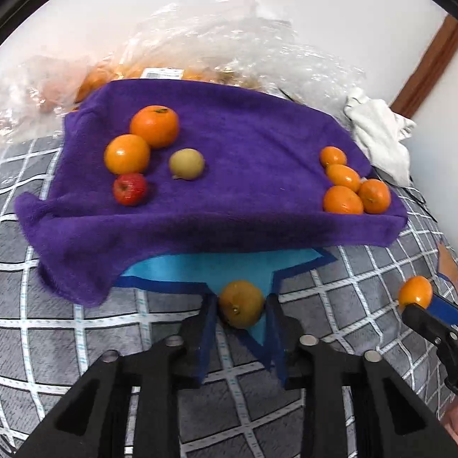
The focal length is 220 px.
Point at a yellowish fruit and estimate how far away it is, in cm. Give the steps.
Position in the image: (240, 301)
Opposite edges: (222, 290), (259, 318)
Apparent size = sqrt((259 - 222)**2 + (318 - 290)**2) = 46 px
Real size ~ 2.5 cm
Depth = focal length * real size / apparent size = 220 * 2.5 / 46 = 12.0 cm
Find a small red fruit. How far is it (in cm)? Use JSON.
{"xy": [129, 188], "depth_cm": 12.3}
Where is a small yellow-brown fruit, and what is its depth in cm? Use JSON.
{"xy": [186, 162], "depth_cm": 15.0}
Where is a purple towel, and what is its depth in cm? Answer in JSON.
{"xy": [258, 194], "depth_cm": 17.8}
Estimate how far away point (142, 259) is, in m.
0.117
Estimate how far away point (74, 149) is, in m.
0.108
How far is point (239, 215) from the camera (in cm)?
12.0
